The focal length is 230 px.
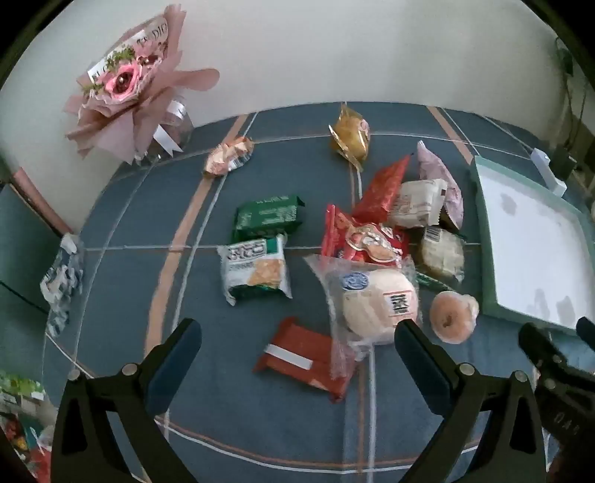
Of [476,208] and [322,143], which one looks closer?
[476,208]

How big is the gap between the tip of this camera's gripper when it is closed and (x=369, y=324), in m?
0.06

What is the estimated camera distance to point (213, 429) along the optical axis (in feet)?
0.50

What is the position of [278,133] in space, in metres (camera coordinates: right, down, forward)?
(-0.033, -0.227, 0.383)

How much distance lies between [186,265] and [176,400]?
157 mm

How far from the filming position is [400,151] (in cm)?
31.0

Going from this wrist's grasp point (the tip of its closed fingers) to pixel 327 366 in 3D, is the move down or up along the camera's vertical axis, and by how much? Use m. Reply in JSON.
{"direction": "down", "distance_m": 0.048}

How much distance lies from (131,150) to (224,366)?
0.41 m

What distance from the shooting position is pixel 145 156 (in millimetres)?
416

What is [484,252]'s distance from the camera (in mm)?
196

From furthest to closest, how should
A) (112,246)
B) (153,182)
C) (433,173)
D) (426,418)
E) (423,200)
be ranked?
1. (153,182)
2. (112,246)
3. (433,173)
4. (423,200)
5. (426,418)

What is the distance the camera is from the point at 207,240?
269 mm

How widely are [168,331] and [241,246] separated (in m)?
0.12

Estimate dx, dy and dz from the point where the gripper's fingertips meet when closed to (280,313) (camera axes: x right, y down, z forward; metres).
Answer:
(-0.015, 0.019, 0.077)

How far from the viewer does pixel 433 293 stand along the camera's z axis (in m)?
0.19

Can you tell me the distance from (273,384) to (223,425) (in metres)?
0.07

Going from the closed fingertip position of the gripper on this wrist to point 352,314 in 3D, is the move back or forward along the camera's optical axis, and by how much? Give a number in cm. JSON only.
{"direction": "forward", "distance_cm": 2.2}

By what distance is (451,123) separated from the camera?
355mm

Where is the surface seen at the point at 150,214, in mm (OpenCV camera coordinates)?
(-243, -69, 322)

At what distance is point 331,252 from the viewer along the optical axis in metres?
0.19

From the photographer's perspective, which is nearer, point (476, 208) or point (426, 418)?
point (426, 418)

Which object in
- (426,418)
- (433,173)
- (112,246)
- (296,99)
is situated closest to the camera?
(426,418)

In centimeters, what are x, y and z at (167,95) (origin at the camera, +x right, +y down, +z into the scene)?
(-21.0, -26.0, 25.9)

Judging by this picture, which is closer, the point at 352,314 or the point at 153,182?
the point at 352,314

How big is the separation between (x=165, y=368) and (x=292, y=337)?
0.12 meters

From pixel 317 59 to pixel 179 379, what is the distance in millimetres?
541

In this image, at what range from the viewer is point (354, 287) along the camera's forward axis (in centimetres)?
15.7
